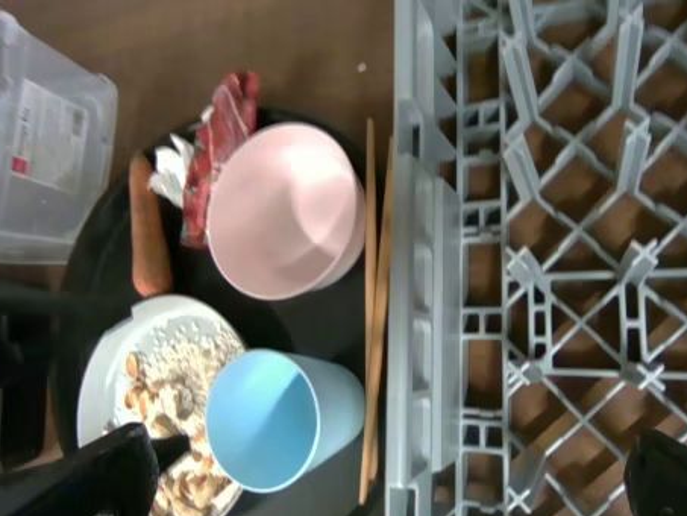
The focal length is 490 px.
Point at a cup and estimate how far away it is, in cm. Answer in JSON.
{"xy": [285, 402], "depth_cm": 32.1}
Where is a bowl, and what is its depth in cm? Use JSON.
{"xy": [285, 219], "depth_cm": 38.3}
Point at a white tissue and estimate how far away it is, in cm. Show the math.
Pixel: (167, 181)
Edge pixels: (165, 196), (178, 136)
Size in the image = √((178 - 165)² + (196 - 136)²) = 61 px
Real size ≈ 5.1 cm
Depth = focal length · real size / size in the image = 490 · 5.1 / 61 = 41.0 cm
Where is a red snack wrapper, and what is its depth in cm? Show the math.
Pixel: (228, 128)
Edge pixels: (180, 242), (249, 73)
Size in the image = √((249 - 180)² + (242 - 73)²) = 183 px
Real size ≈ 14.2 cm
Depth = focal length · real size / size in the image = 490 · 14.2 / 183 = 38.0 cm
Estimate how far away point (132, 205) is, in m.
0.418
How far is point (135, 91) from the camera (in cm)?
48.5
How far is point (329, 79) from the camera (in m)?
0.397
